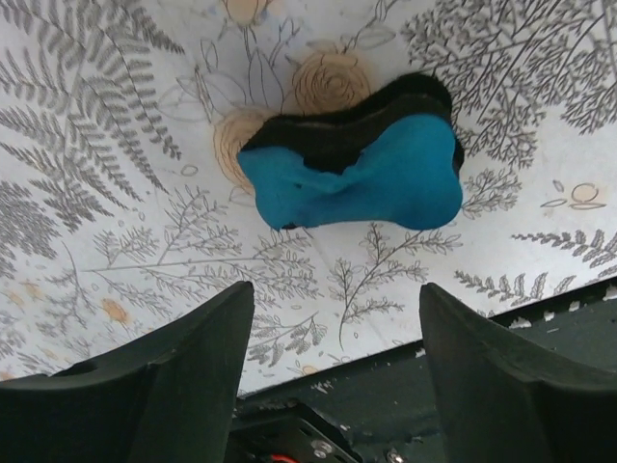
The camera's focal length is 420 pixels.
Q1. Can you tell me which is farther away, the surface at (335,437) or the surface at (218,263)?
A1. surface at (335,437)

Q2. Can you tell how far the surface at (326,297) is from the camera? Measure in centimetres. Number only.
A2. 19.9

Q3. At which pixel can you see the blue-and-black bone-shaped foam eraser, and how far away, in centimetres? If something is missing from the image, reply none.
A3. (357,169), 12.2 cm

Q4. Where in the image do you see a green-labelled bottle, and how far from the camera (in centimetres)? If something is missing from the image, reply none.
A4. none

